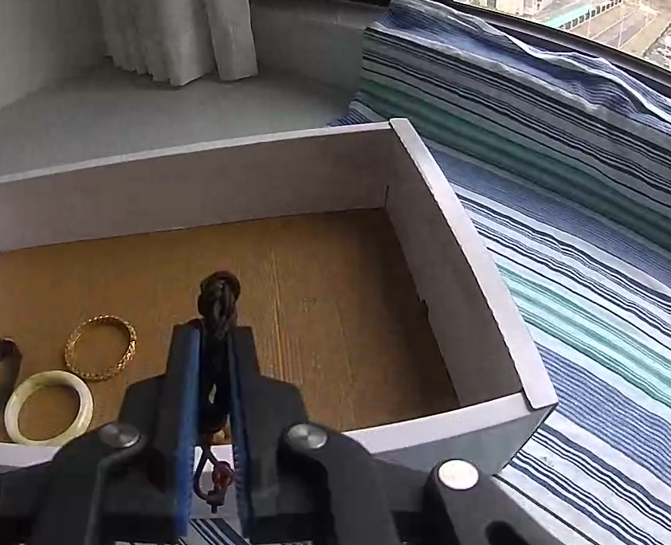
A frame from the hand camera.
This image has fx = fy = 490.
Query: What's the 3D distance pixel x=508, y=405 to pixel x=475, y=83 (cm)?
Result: Approximately 41.4 cm.
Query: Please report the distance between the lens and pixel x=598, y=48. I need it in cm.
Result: Approximately 52.8 cm.
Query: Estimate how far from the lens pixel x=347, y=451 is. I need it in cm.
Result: Approximately 7.6 cm.
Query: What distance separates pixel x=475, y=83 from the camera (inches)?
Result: Approximately 21.1 in.
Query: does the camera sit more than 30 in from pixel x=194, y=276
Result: Nope.
